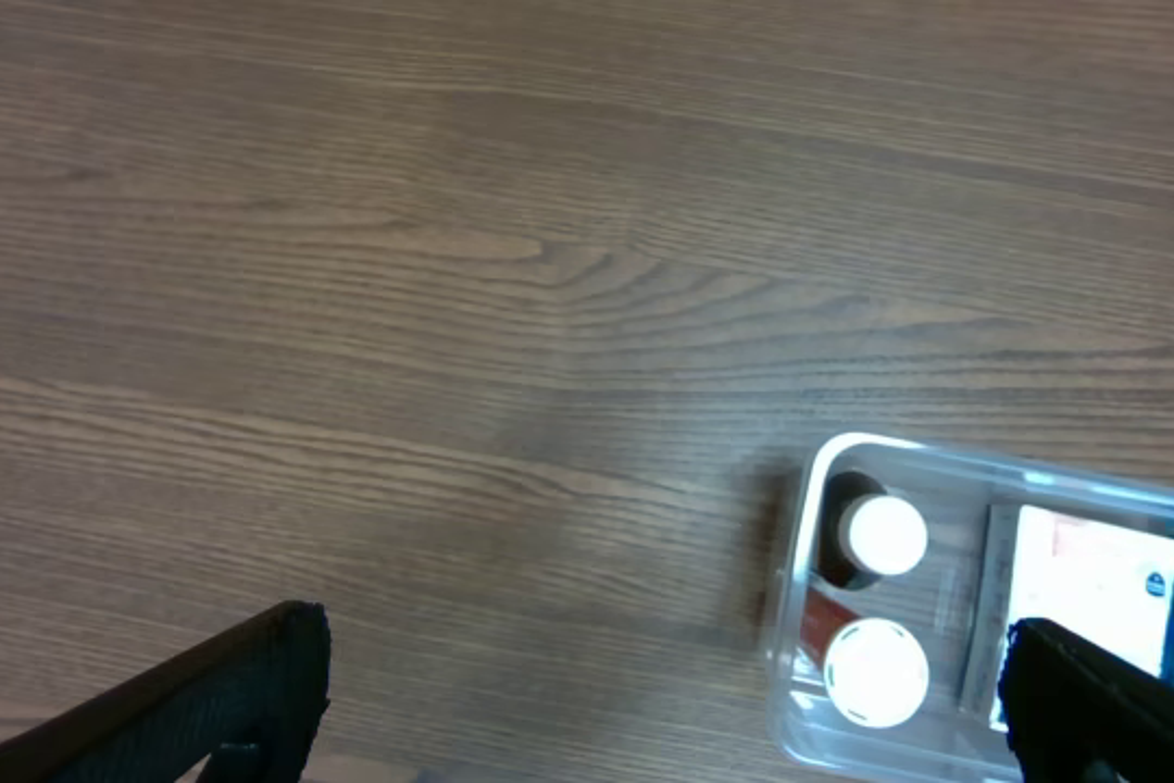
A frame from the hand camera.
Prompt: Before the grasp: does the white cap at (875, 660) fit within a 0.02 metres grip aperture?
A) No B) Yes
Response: A

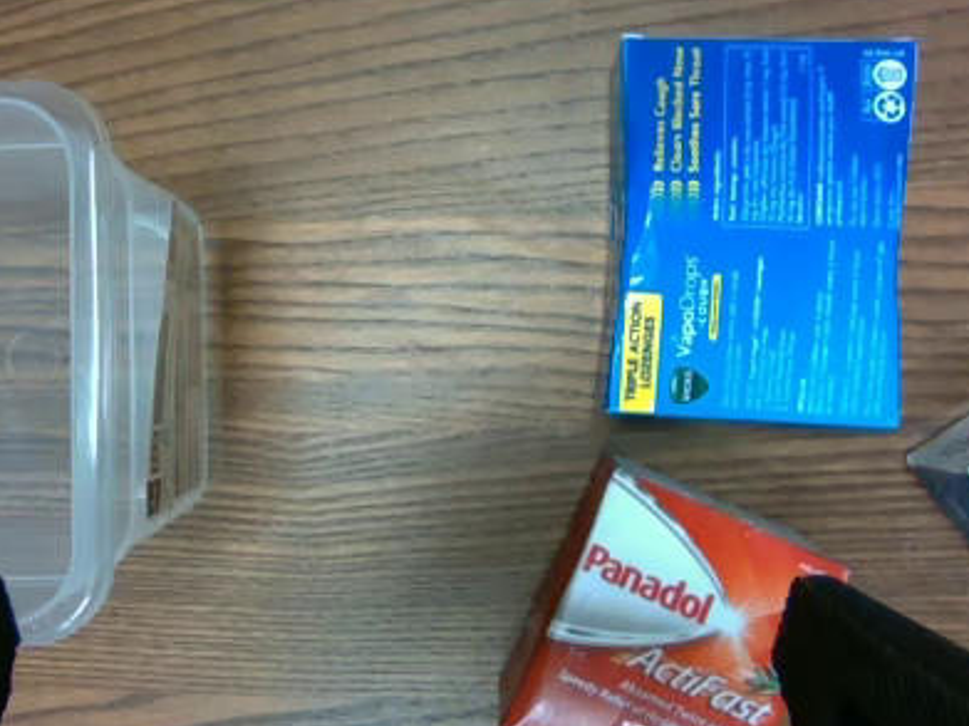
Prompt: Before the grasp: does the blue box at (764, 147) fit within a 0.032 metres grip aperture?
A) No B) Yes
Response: A

